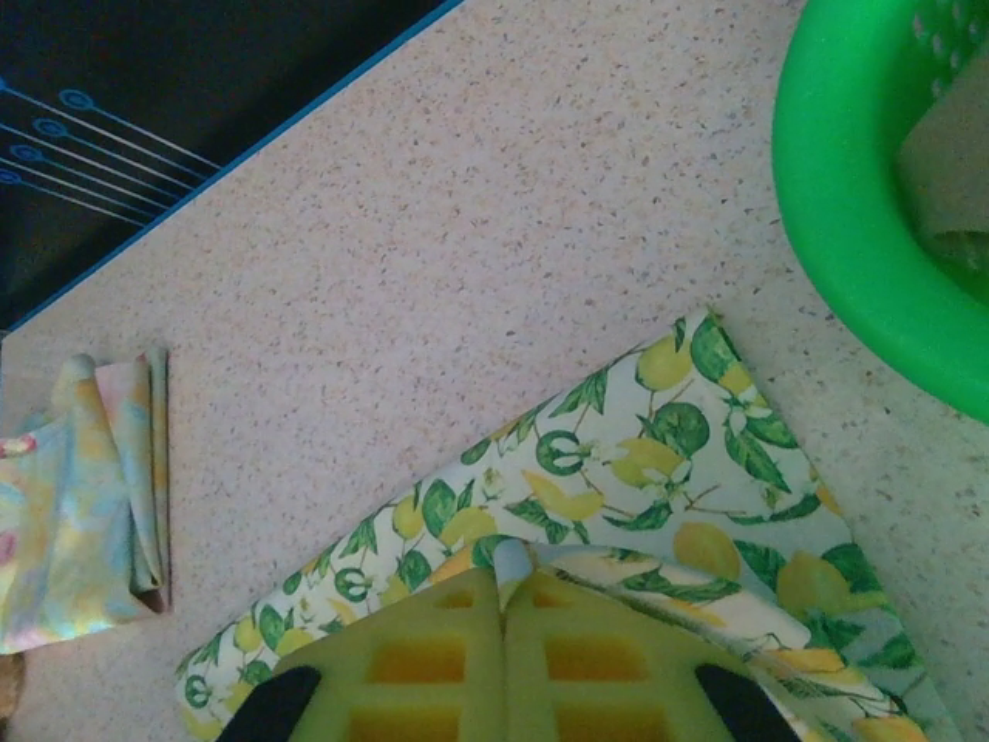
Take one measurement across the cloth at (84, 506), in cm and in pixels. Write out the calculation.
Actual size ≈ 20.0 cm
Edges: (84, 356), (84, 634)
Size in pixels = 634 - 356 = 278 px
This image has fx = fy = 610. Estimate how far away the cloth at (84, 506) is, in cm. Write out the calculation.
Distance from the camera = focal length · actual size / size in pixels = 610 · 20.0 / 278 = 43.9 cm
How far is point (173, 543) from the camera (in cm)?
40.0
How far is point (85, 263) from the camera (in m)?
0.542
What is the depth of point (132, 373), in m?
0.414
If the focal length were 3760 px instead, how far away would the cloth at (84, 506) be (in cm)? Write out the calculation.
Distance from the camera = focal length · actual size / size in pixels = 3760 · 20.0 / 278 = 270.5 cm
